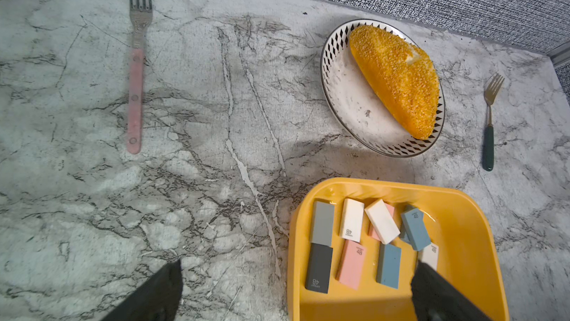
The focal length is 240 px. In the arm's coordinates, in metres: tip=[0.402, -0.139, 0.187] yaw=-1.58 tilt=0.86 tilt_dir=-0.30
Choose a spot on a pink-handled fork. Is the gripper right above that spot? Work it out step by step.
Pink-handled fork: at (135, 97)
Where the gripper would land: (240, 247)
Gap right in the image ≈ -0.121 m
Gap up in the image ≈ 0.143 m
Image right, in the arm's axes = (cos(yaw), sin(yaw)) = (cos(-1.58), sin(-1.58)) = (-0.009, -1.000)
Image up, in the arm's axes = (-sin(yaw), cos(yaw)) = (1.000, -0.009)
Move = gap right × image right + gap up × image up = -0.121 × (-0.009, -1.000) + 0.143 × (1.000, -0.009) = (0.144, 0.120) m
Target = tip + move = (0.402, -0.139) + (0.144, 0.120) = (0.546, -0.019) m
Distance to move = √(0.144² + 0.120²) = 0.187 m
Lined up (within 0.02 m)? 0.187 ≥ 0.02, so no
